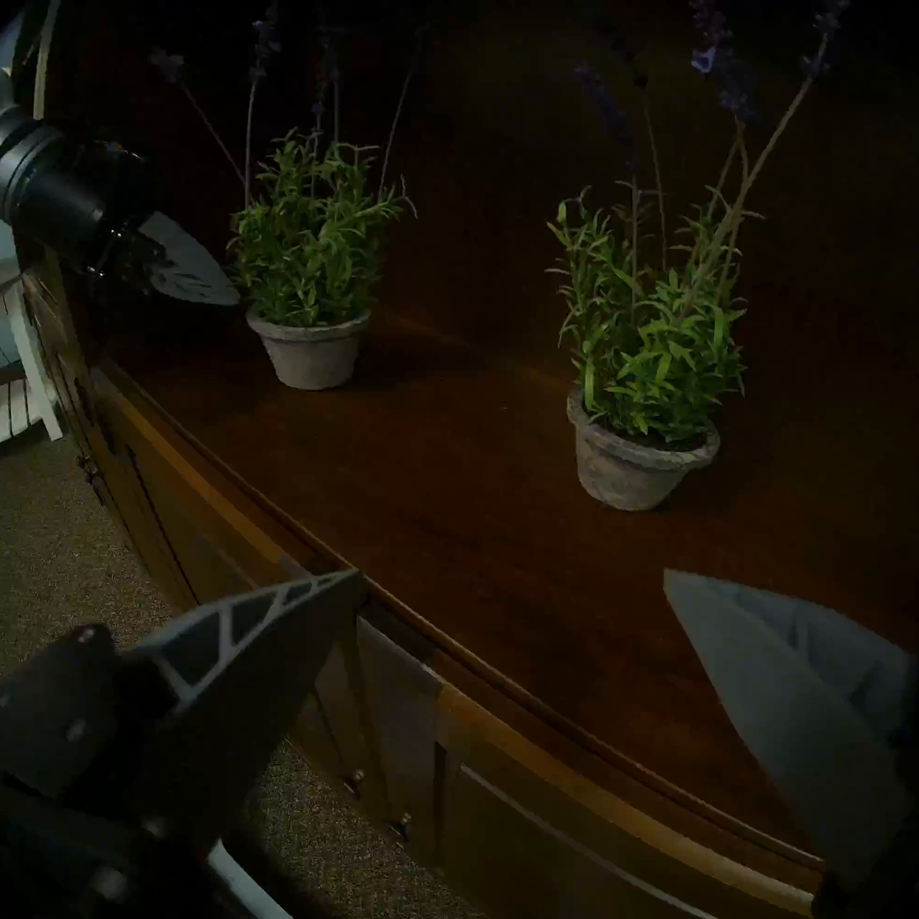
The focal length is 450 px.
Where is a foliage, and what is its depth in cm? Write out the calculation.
Pixel: (305, 247)
Edge pixels: (246, 207), (381, 257)
Span in pixels = sqrt((381 - 246)^2 + (257 - 207)^2) = 144 px
Actual span ≈ 10.3 cm
Distance from the camera = focal length * actual span / span in pixels = 450 * 10.3 / 144 = 32.2 cm
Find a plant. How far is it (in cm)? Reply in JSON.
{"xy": [655, 355], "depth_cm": 23.5}
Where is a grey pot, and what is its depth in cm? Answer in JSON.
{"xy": [622, 474], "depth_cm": 27.8}
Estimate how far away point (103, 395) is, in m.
0.368
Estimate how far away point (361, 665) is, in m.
0.244
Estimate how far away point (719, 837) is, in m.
0.157
